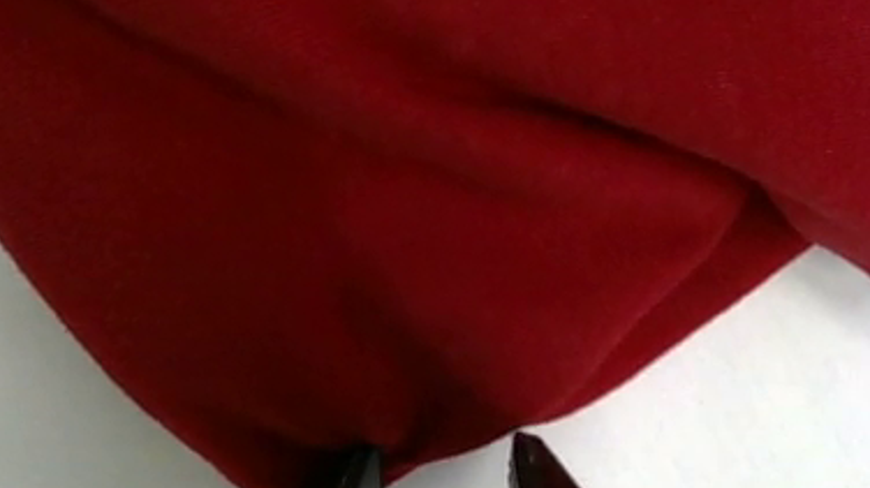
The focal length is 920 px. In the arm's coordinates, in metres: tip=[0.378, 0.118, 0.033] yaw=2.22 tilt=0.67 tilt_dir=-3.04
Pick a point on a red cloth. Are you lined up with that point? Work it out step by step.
Red cloth: pixel (375, 102)
Going straight down, the gripper lands at: (444, 458)
Gap right in the image ≈ -0.014 m
Gap up in the image ≈ 0.057 m
Image right, in the arm's axes = (cos(yaw), sin(yaw)) = (cos(2.22), sin(2.22)) = (-0.605, 0.797)
Image up, in the arm's axes = (-sin(yaw), cos(yaw)) = (-0.797, -0.605)
Move = gap right × image right + gap up × image up = -0.014 × (-0.605, 0.797) + 0.057 × (-0.797, -0.605) = (-0.037, -0.046) m
Target = tip + move = (0.378, 0.118) + (-0.037, -0.046) = (0.341, 0.072) m
Distance to move = √((-0.037)² + (-0.046)²) = 0.059 m
Lined up (within 0.02 m)? 0.059 ≥ 0.02, so no
